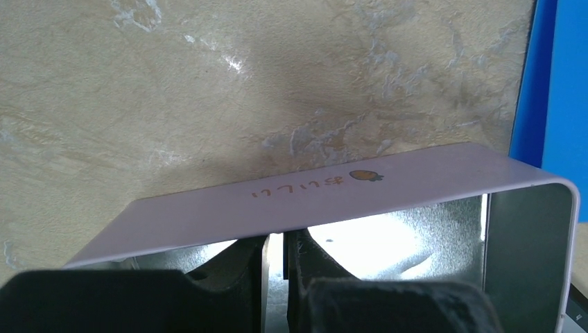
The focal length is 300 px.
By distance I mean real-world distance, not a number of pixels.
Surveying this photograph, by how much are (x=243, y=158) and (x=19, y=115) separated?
0.10 metres

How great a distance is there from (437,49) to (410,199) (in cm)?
7.4

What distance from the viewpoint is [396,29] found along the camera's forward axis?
0.426ft

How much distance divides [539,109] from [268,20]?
127mm

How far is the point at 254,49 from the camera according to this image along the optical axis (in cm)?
12.8

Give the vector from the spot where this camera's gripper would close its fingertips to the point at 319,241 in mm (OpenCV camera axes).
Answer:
(19, 13, 10)

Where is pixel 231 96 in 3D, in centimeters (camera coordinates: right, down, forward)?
(-3.0, -3.2, 13.3)

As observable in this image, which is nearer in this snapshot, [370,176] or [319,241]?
[370,176]

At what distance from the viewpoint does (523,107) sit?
0.14m

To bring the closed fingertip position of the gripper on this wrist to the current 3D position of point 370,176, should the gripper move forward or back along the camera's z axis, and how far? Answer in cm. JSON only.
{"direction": "back", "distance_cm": 2.0}

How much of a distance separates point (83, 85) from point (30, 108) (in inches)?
1.02

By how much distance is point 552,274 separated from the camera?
11.8 centimetres

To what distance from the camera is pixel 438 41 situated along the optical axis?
0.435 ft

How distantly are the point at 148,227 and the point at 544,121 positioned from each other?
17.6 cm

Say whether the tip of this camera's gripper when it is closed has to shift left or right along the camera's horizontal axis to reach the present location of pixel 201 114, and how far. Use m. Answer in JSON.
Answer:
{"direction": "left", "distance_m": 0.036}

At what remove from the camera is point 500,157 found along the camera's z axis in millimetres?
127

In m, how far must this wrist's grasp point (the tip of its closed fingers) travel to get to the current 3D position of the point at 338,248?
0.04

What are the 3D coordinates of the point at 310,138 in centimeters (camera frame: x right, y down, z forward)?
(0.6, -1.5, 14.2)

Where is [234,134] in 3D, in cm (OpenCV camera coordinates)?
(-3.0, -1.6, 13.9)

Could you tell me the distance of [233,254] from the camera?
0.09m

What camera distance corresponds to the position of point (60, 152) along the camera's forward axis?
13.6 centimetres

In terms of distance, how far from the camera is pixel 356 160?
0.482ft

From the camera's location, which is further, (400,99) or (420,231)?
(420,231)
